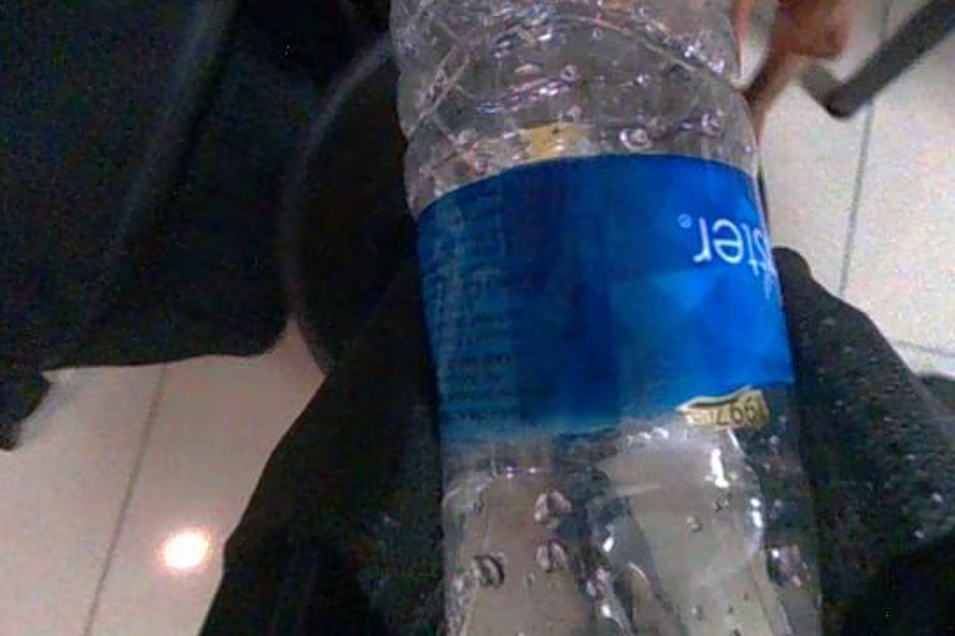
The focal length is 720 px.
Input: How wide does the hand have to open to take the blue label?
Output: 1.0 inches.
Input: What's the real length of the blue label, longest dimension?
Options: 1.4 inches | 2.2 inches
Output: 1.4 inches
